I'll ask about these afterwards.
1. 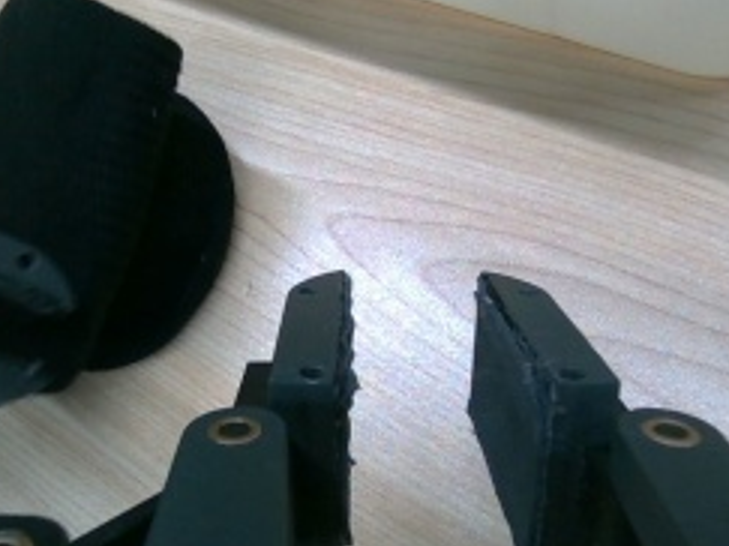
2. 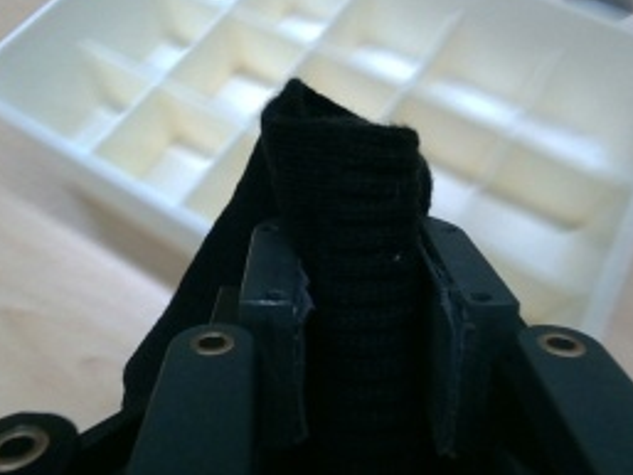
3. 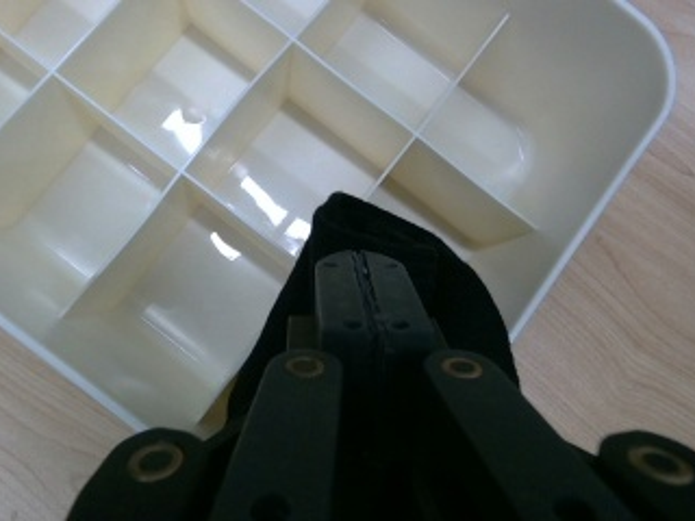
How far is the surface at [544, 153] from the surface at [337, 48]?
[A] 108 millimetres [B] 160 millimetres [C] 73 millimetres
[A] 108 millimetres
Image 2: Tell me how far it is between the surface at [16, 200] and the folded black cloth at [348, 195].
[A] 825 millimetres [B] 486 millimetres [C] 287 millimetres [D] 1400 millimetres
[C] 287 millimetres
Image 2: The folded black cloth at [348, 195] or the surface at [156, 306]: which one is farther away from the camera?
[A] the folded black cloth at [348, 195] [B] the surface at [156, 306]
[B] the surface at [156, 306]
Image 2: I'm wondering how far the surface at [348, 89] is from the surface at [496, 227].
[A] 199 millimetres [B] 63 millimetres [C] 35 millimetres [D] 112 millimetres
[D] 112 millimetres
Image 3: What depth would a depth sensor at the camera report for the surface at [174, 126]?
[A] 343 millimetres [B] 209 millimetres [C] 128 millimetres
[B] 209 millimetres
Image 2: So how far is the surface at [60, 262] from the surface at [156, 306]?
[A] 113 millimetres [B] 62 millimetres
[B] 62 millimetres
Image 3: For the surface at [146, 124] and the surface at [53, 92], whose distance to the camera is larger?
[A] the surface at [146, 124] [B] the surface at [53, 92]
[A] the surface at [146, 124]
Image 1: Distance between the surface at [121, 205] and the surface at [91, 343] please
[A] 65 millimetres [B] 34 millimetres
[B] 34 millimetres
